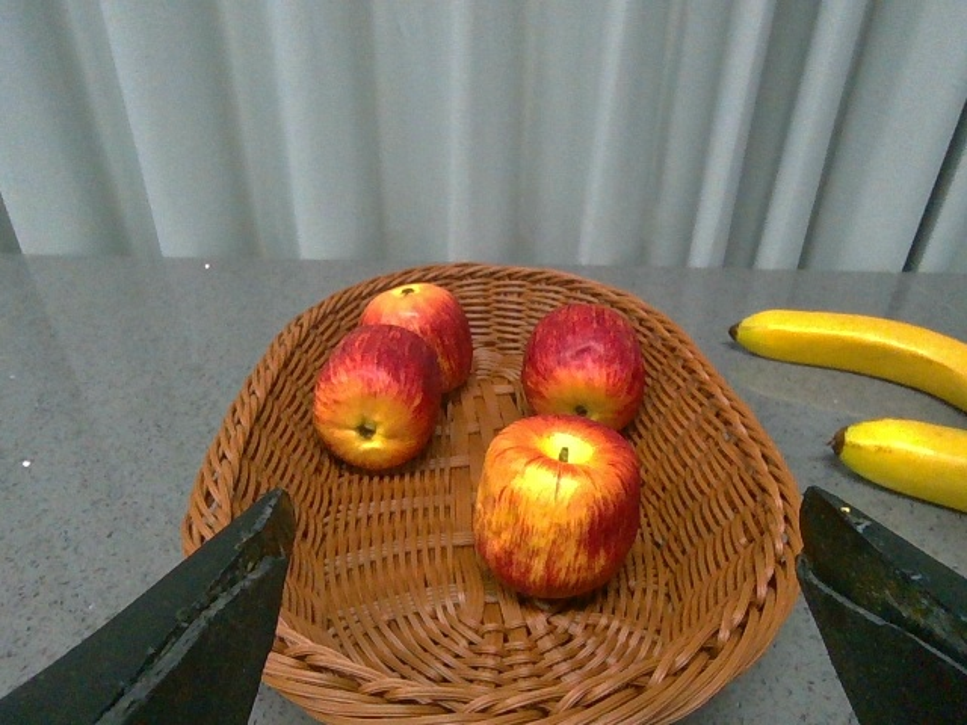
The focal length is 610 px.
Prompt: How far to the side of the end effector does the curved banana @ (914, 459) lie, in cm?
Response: Estimate: 22.5 centimeters to the right.

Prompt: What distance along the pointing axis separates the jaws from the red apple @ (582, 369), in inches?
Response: Estimated 7.7 inches.

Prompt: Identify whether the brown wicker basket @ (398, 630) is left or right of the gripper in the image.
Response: It's left for the brown wicker basket @ (398, 630).

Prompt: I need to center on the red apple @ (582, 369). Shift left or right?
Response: It's right for the red apple @ (582, 369).

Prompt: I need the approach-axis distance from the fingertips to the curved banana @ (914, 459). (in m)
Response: The curved banana @ (914, 459): 0.178 meters.

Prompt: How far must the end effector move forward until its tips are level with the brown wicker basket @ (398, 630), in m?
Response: About 0.079 meters, forward only.

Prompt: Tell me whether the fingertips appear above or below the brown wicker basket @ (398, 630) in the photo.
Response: In the photo, the fingertips are above the brown wicker basket @ (398, 630).

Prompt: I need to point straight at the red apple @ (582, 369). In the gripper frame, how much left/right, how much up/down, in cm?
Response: The gripper should go 4.3 centimeters to the right and 8.7 centimeters down.

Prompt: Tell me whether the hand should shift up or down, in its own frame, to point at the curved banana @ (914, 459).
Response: You'd move down.

